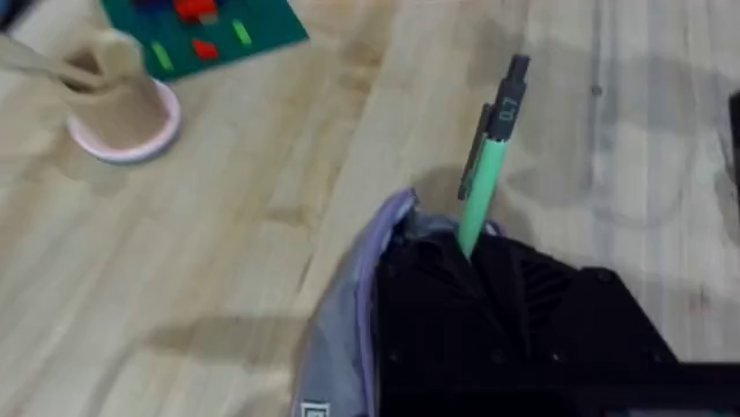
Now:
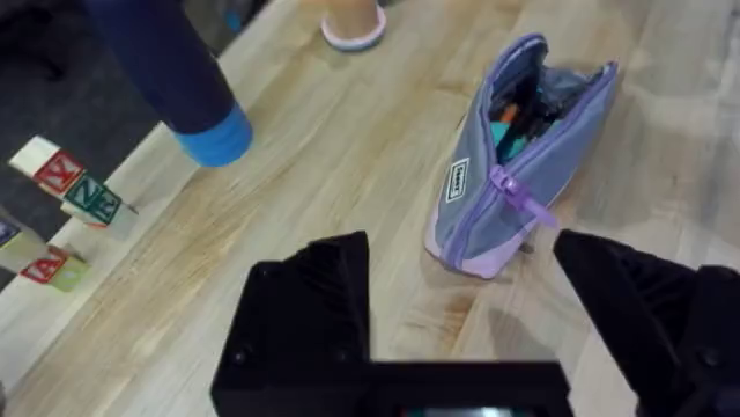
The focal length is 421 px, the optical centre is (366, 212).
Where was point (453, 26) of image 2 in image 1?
[282, 111]
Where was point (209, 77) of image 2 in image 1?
out of view
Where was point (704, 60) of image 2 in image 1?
[573, 156]
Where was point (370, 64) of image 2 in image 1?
[161, 182]
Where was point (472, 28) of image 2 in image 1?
[308, 115]
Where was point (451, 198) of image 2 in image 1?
out of view
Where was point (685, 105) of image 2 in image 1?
[561, 221]
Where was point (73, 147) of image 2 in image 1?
out of view
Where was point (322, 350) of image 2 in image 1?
on the gripper
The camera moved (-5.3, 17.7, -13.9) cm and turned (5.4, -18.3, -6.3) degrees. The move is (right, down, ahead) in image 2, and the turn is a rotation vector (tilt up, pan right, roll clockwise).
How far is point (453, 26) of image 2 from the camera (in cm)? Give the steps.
In image 1: (282, 111)
Lens distortion: small
Corrected for the turn = (282, 111) rotated by (-5.4, 18.3, 6.3) degrees = (427, 152)
Disparity in y = 152 − 26 = 126 px
Pixels from centre = 152 − 212 = -60 px
Depth = (focal length × move down − pixels from centre × move ahead) / disparity = (421 × 17.7 − (-60) × (-13.9)) / 126 = (7451.7 − 834) / 126 = 6617.7 / 126 = 52.5 cm
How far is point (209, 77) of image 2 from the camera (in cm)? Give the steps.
In image 1: out of view, so can't triangulate
Depth by eye ≈ 38.9 cm
